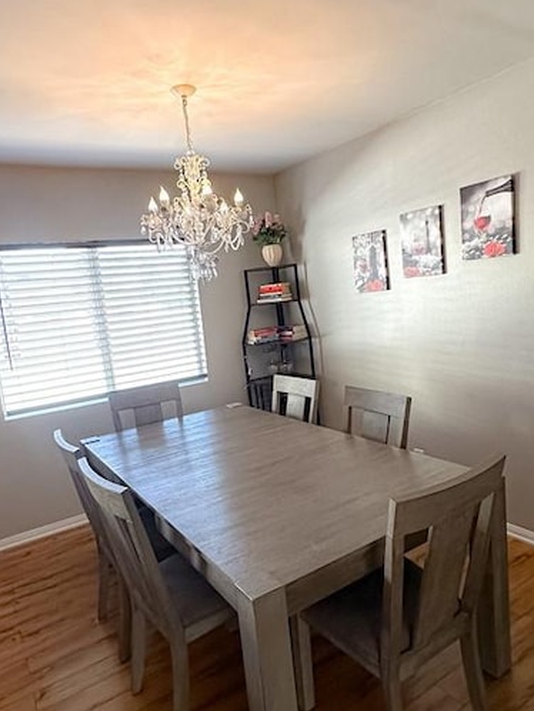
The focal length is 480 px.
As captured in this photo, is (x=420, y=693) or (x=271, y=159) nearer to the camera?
(x=420, y=693)

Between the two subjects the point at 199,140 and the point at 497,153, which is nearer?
the point at 497,153

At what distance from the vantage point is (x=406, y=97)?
259 cm

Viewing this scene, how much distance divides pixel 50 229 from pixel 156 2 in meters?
2.03

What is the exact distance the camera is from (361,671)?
74.4 inches

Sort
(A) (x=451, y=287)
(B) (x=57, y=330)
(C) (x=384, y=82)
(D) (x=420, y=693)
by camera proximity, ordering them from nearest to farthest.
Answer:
(D) (x=420, y=693)
(C) (x=384, y=82)
(A) (x=451, y=287)
(B) (x=57, y=330)

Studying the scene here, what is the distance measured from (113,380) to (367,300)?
1950 millimetres

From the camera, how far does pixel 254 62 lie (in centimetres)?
199

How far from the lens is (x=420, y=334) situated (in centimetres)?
304

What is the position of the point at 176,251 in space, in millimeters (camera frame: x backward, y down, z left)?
(-3744, -816, 713)

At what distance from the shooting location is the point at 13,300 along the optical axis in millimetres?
3166

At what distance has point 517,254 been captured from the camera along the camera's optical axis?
2.43 metres

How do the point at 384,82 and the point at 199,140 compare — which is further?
the point at 199,140

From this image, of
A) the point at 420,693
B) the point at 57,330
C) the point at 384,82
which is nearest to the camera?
the point at 420,693

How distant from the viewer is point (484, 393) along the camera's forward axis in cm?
272

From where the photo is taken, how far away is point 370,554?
54.6 inches

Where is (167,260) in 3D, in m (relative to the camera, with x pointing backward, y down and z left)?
(-3.71, -0.74, 0.77)

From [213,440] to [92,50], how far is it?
175cm

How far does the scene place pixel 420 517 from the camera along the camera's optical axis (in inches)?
48.5

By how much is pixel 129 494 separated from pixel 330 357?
2.59 m

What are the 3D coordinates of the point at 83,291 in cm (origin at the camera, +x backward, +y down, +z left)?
(-340, -45, 131)

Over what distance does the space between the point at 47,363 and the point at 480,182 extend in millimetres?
2937

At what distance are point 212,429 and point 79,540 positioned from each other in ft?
4.31
